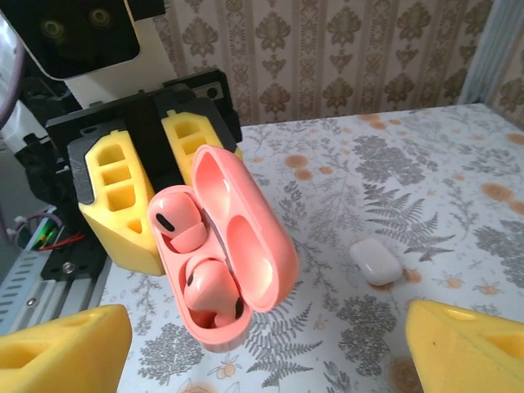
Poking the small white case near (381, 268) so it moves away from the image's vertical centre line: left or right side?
left
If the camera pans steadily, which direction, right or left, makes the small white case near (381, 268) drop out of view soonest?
left
